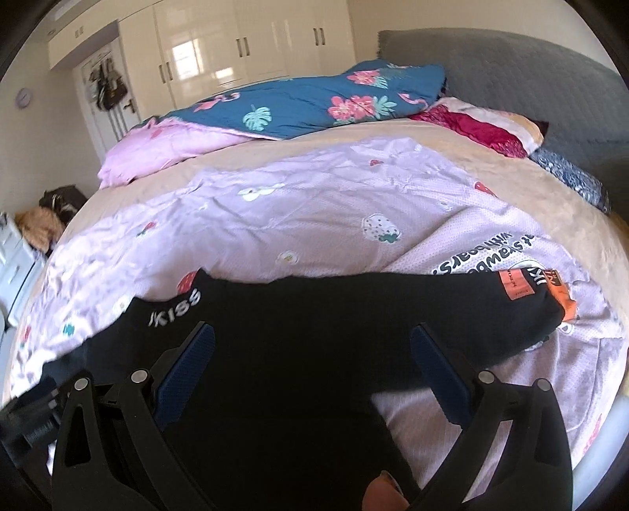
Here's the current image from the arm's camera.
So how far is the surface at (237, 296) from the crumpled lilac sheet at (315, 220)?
That's roughly 18.2 cm.
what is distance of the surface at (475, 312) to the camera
Close to 22.7 cm.
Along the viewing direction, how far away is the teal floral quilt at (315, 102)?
The depth is 78.1 cm.
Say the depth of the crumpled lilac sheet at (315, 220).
39.4 cm or so.
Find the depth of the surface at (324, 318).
Around 25.1 cm.
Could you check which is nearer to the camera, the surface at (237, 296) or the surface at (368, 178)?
The surface at (237, 296) is in front.
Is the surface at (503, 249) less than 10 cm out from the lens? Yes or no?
No
